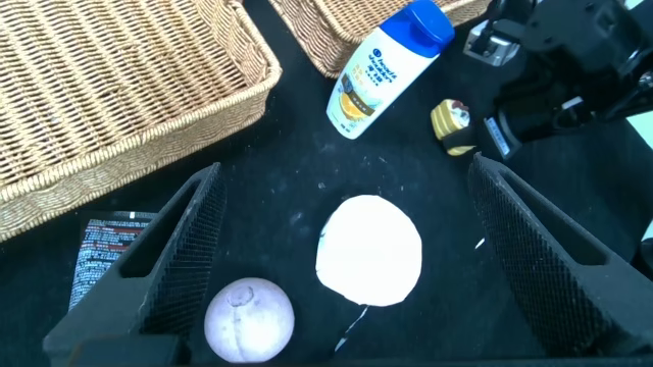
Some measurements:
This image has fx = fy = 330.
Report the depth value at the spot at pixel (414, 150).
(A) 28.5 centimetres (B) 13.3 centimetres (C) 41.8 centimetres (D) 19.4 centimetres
(C) 41.8 centimetres
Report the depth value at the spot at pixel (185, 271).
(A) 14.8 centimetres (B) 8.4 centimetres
(B) 8.4 centimetres
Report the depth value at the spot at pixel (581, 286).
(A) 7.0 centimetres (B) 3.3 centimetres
(A) 7.0 centimetres
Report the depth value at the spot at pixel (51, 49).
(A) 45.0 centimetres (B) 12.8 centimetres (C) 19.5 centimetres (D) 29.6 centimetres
(D) 29.6 centimetres
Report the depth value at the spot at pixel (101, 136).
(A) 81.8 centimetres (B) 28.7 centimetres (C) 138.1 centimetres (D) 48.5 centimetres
(B) 28.7 centimetres
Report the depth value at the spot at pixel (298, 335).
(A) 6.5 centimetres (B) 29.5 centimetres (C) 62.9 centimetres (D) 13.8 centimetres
(B) 29.5 centimetres
